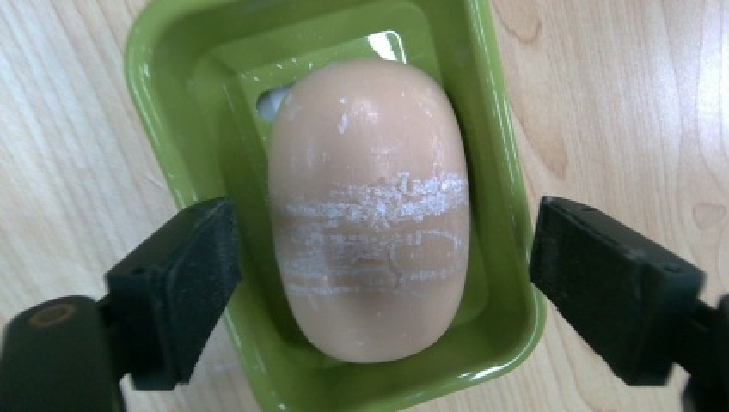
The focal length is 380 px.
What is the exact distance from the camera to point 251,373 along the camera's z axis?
0.10m

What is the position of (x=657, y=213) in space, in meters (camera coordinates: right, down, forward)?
(0.117, 0.003, 0.147)

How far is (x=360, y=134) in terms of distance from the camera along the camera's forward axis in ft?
0.27

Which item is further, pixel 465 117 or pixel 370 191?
pixel 465 117

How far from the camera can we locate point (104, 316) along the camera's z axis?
0.06 m

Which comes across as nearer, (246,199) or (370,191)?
(370,191)

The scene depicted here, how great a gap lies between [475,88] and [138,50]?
0.271ft

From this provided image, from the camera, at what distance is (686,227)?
0.15 metres

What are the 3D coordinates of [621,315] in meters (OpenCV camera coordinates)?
(0.046, 0.020, 0.067)

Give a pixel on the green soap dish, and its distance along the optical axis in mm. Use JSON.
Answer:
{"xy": [506, 258], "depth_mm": 109}

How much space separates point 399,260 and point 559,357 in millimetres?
113

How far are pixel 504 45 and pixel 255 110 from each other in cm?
8.8

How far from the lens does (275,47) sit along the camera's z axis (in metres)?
0.12

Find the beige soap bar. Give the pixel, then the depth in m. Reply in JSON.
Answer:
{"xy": [370, 213], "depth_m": 0.084}

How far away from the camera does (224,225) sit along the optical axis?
8.0 centimetres

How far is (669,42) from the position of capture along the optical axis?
0.443ft

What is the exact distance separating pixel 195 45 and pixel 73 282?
3.75 inches

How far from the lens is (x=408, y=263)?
87 mm

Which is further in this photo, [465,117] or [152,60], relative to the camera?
[465,117]
